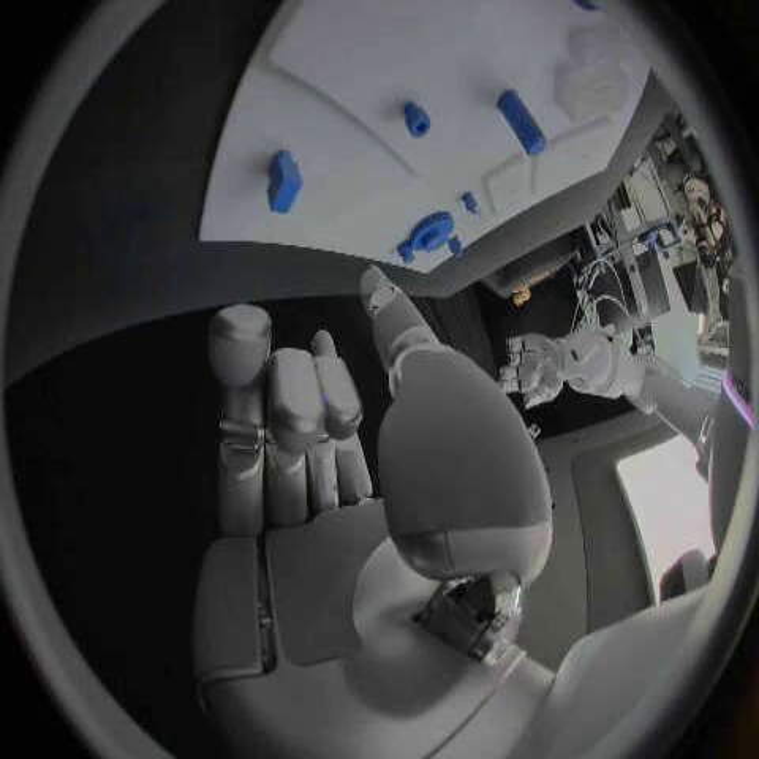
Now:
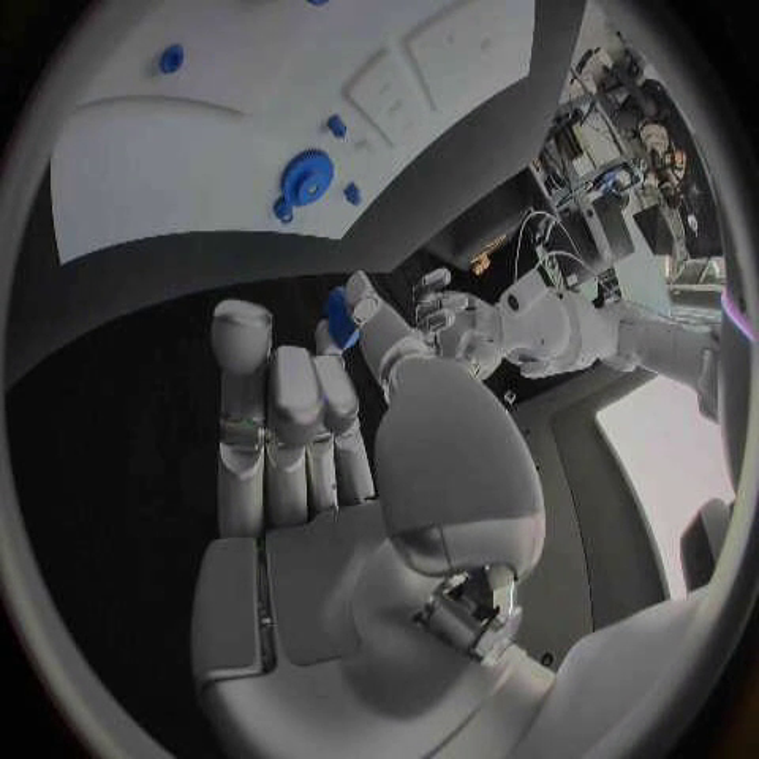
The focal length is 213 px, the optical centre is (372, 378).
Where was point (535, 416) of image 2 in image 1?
[557, 454]
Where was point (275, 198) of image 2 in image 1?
[402, 240]
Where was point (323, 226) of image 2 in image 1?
[421, 264]
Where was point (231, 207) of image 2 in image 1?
[370, 240]
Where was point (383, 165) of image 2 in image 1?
[482, 225]
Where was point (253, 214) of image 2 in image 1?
[382, 248]
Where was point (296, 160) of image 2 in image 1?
[430, 218]
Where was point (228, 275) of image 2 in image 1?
[334, 288]
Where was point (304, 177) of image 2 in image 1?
[432, 233]
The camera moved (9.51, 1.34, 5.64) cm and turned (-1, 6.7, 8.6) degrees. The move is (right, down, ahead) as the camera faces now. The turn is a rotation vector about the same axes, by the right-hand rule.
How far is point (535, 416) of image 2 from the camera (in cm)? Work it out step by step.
Same point in image 1: (557, 454)
Lens distortion: too large to triangulate
Depth ~ 222.8 cm
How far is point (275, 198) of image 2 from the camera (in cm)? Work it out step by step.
Same point in image 1: (402, 240)
Lens distortion: too large to triangulate
Depth ~ 19.1 cm
